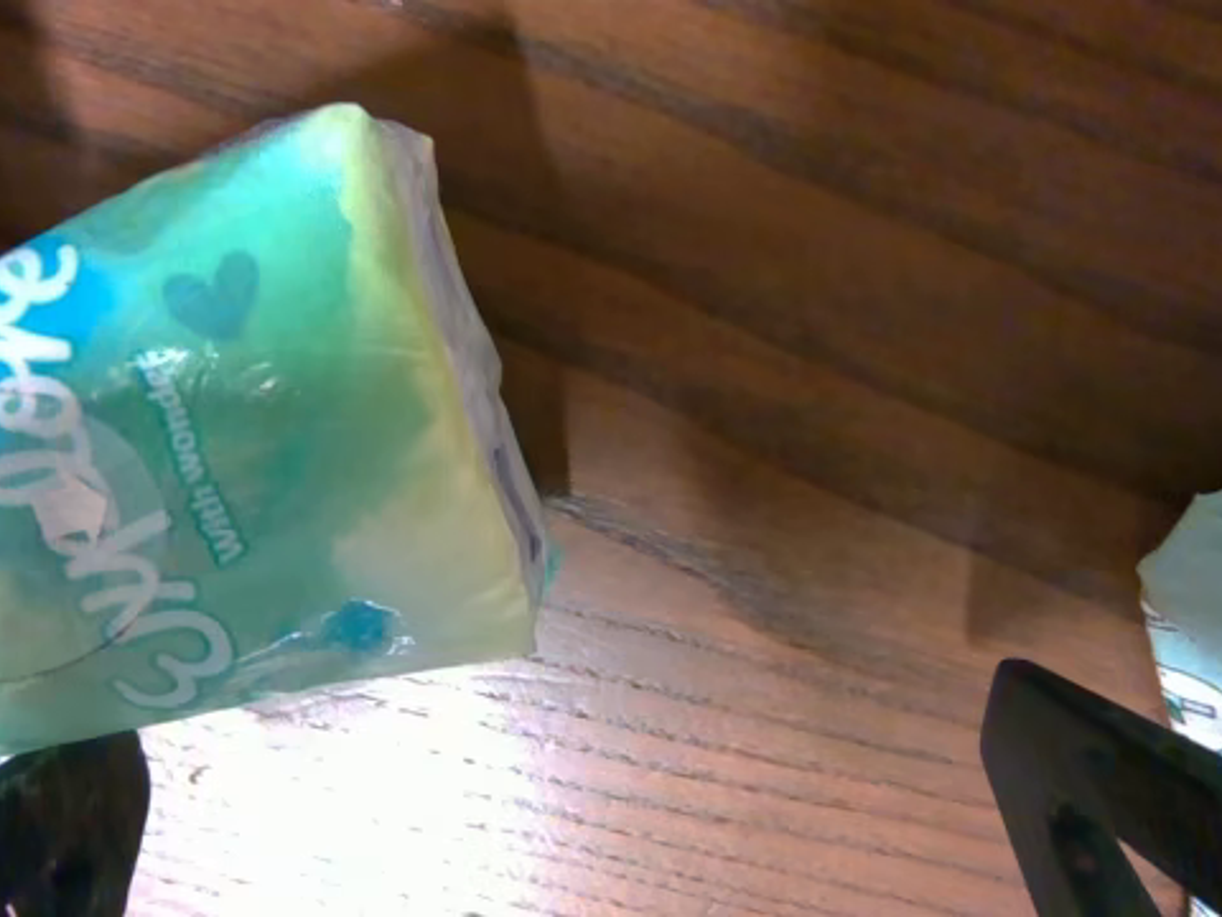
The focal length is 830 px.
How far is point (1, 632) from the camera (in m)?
0.071
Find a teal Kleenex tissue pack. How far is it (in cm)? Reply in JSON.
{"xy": [133, 497], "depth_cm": 6.7}
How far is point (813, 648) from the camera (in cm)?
10.6
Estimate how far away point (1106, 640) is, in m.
0.105
